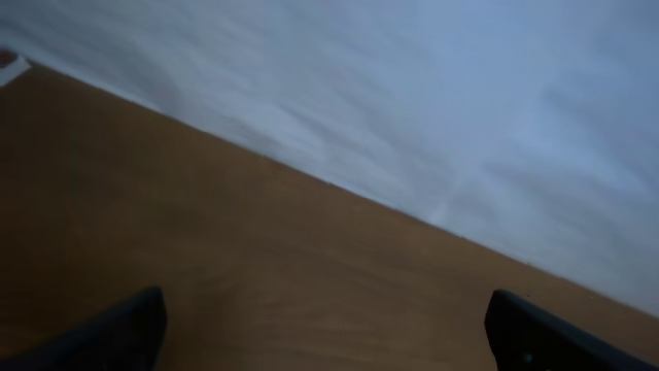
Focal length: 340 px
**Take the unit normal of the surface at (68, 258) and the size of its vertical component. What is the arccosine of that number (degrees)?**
0

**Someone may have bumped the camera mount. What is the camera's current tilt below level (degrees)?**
39

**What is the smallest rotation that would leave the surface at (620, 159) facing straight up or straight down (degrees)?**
90

